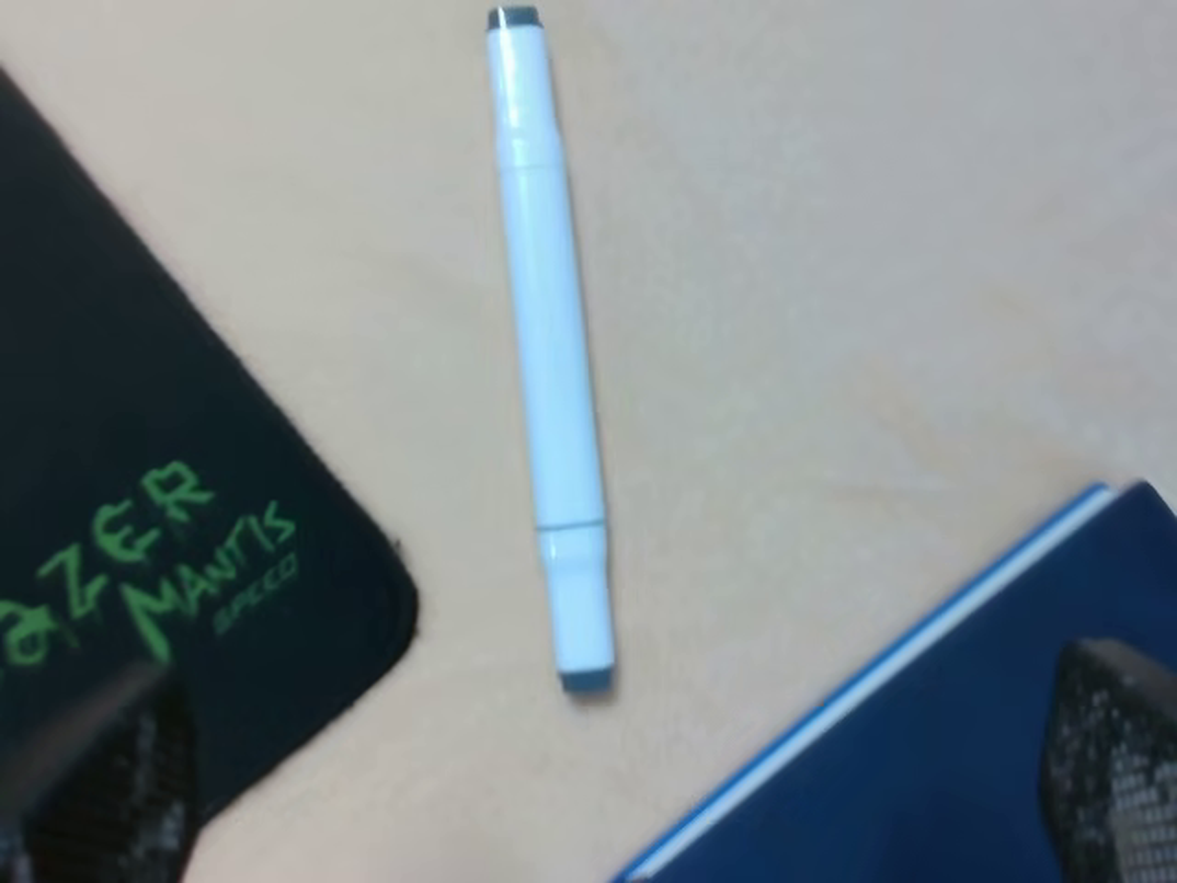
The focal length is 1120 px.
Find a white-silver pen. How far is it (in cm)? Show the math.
Position in the image: (548, 352)
Endpoints: (520, 353), (587, 346)
Span in the image = sqrt((587 - 520)^2 + (353 - 346)^2) = 67 px
Actual span ≈ 1.5 cm
Depth = focal length * actual span / span in the image = 1120 * 1.5 / 67 = 25.1 cm
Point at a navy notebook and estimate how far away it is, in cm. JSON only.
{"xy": [957, 755], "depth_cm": 24.1}
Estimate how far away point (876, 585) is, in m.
0.254
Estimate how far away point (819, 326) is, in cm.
25.5
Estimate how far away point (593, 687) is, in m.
0.251
